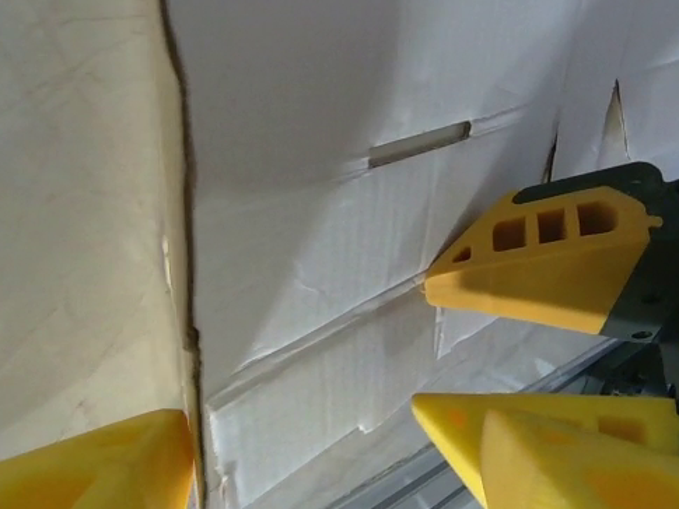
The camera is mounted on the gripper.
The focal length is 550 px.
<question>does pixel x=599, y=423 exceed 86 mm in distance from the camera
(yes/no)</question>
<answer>Yes.</answer>
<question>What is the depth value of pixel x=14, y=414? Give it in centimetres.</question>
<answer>9.3</answer>
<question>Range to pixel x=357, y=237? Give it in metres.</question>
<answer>0.136</answer>
